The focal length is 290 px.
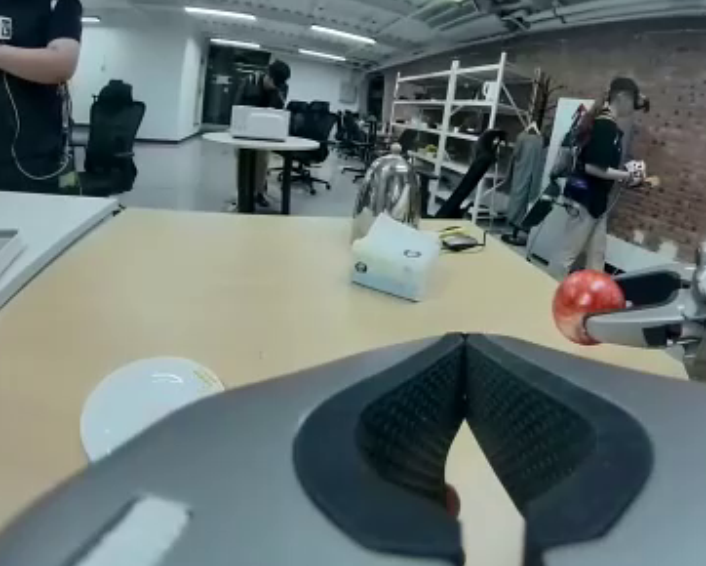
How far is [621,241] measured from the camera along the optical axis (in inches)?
75.67

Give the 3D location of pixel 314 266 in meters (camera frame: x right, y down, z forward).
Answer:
(-0.072, -0.030, 0.587)

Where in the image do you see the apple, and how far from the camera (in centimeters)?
[586,305], 23.2 centimeters

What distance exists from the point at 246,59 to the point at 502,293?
6.381 meters

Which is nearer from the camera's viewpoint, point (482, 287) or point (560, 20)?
point (482, 287)

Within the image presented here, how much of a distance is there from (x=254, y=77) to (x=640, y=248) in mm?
3834

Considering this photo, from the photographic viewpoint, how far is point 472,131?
310.0cm

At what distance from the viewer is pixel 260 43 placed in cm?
432.8

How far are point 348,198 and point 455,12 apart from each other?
2.807 metres

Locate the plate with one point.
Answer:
[147, 399]

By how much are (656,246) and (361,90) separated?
499.6 cm

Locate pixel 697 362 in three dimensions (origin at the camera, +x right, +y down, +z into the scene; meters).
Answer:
(0.258, 0.092, 0.140)

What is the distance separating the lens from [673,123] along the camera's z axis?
1.167 meters

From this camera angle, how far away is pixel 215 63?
15.569 feet

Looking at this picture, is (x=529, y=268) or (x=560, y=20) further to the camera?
(x=560, y=20)

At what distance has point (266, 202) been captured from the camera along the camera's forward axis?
326.0 centimetres

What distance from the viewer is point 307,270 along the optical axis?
0.573m

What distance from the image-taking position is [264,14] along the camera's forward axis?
3.786m

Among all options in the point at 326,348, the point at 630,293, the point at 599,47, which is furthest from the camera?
the point at 599,47
